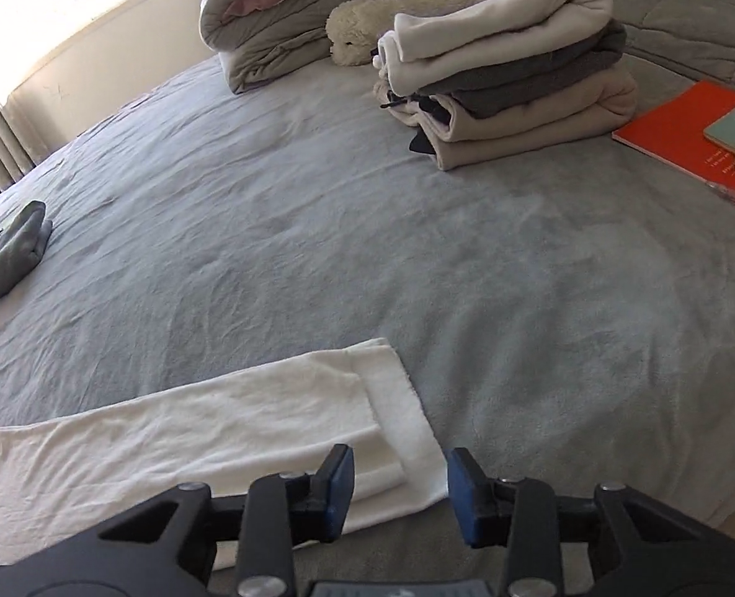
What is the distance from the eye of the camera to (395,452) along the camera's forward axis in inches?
7.38

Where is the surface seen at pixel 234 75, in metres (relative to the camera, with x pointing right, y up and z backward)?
(-0.254, 0.426, -0.781)

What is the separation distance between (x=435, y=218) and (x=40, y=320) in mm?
437

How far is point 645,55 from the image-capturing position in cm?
40.8

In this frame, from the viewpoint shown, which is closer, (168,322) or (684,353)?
(684,353)

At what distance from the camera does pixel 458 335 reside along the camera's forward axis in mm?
230

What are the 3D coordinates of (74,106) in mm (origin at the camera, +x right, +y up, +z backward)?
(-1734, 1175, -2159)

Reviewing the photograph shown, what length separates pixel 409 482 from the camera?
0.177 m

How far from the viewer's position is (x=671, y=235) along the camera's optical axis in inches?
9.07

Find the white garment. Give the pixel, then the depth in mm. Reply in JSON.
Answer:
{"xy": [146, 436], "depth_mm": 242}

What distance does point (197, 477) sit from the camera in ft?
0.683

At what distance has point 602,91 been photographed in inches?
12.63

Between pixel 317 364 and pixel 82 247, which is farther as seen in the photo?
pixel 82 247

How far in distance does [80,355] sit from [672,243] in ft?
1.463

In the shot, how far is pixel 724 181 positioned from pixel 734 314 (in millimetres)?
138

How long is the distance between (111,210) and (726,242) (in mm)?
694

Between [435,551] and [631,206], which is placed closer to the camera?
[435,551]

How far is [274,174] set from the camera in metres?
0.459
